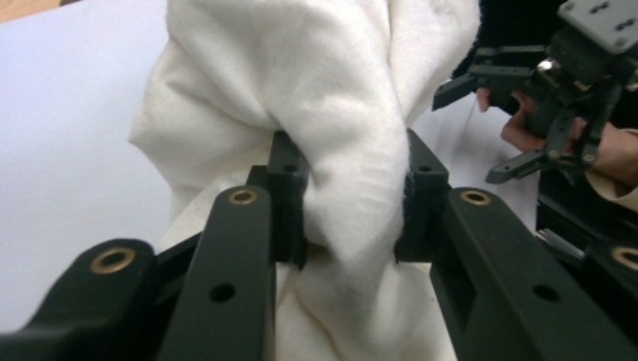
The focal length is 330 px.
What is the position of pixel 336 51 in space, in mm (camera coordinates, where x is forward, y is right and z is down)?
(81, 4, -32)

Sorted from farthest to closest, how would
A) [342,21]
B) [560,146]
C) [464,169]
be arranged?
[464,169] → [560,146] → [342,21]

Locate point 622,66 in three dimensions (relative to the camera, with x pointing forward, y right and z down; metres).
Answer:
(0.239, 0.223, -0.084)

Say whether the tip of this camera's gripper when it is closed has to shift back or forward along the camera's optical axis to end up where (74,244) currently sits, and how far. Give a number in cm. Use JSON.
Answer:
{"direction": "forward", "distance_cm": 9.0}

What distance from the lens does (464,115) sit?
41.2cm

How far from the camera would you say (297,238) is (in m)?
0.087

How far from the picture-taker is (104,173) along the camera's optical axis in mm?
228

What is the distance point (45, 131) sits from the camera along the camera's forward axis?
231 mm

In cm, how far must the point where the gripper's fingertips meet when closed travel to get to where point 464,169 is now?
29.1

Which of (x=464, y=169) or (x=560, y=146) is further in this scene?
(x=464, y=169)

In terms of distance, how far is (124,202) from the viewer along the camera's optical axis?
0.222 metres

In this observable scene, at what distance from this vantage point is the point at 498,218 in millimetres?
72

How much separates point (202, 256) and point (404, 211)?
0.053m

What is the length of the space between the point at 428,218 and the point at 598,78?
26.2cm

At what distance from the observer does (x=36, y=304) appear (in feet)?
0.579

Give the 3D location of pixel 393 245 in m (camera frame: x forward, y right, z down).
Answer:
(0.091, 0.021, 0.018)

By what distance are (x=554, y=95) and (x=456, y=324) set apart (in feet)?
0.915

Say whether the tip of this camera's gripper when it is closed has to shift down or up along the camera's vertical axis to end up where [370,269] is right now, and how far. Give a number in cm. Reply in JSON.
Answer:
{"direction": "down", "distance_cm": 2.8}

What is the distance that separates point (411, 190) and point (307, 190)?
0.090 feet

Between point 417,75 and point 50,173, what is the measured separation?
0.242 meters

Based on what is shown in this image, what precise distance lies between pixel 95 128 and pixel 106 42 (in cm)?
10.2

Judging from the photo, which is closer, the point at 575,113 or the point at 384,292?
the point at 384,292

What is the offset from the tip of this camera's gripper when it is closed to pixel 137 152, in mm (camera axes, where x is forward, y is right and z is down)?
(137, -141, -16)

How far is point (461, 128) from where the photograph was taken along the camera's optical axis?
1.291ft

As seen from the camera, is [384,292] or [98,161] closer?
[384,292]

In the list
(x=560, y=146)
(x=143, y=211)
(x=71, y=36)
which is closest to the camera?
(x=143, y=211)

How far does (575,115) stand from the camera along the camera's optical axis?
264 millimetres
